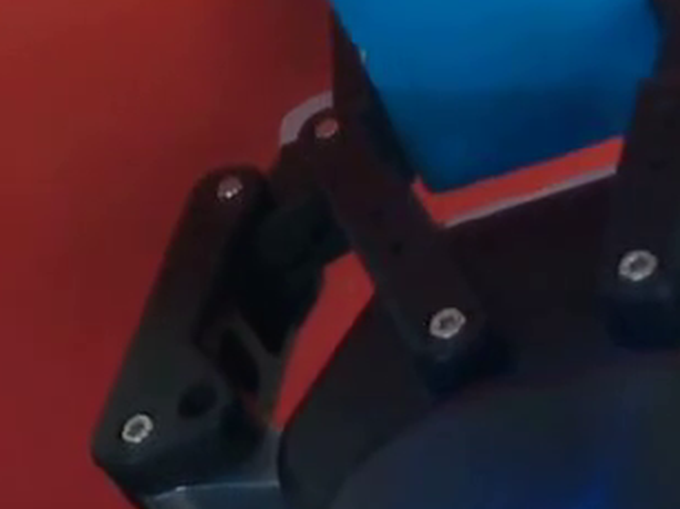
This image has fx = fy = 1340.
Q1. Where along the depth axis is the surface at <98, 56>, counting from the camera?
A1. It's roughly 11 inches from the lens.

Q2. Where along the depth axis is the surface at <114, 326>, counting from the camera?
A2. It's roughly 13 inches from the lens.

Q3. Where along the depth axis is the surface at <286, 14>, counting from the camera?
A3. It's roughly 11 inches from the lens.

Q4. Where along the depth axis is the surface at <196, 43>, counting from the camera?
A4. It's roughly 11 inches from the lens.

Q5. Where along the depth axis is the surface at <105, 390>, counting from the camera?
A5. It's roughly 14 inches from the lens.

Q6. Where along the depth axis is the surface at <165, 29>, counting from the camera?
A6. It's roughly 11 inches from the lens.

